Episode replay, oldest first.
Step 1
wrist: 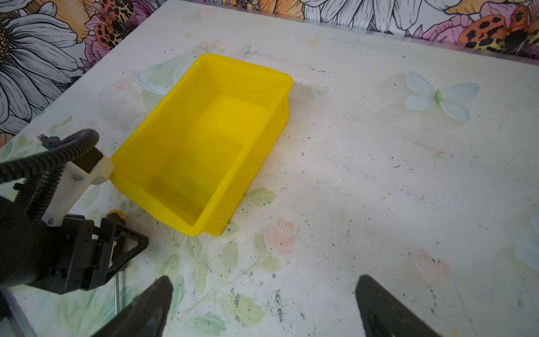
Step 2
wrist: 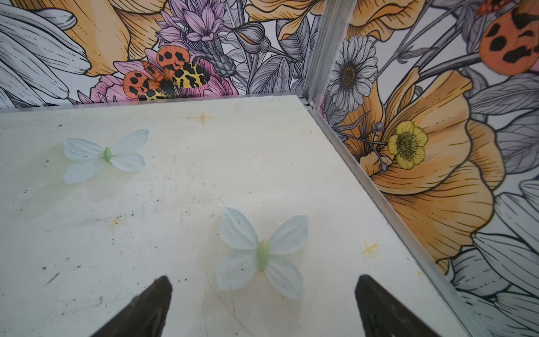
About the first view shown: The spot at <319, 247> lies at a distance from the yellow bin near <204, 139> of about 0.254 m.
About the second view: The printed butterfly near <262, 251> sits 0.203 m from the camera.
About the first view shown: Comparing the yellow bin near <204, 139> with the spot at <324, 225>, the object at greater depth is the yellow bin near <204, 139>.
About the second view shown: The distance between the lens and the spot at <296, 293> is 0.182 m.
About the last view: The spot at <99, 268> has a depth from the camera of 0.176 m.
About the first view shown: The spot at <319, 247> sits 0.247 m from the camera.
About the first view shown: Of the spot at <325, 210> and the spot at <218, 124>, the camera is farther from the spot at <218, 124>.
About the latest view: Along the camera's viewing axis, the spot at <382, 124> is 0.313 m out.
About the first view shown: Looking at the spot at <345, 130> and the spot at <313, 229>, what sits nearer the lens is the spot at <313, 229>.
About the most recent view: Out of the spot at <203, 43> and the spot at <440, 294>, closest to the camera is the spot at <440, 294>.
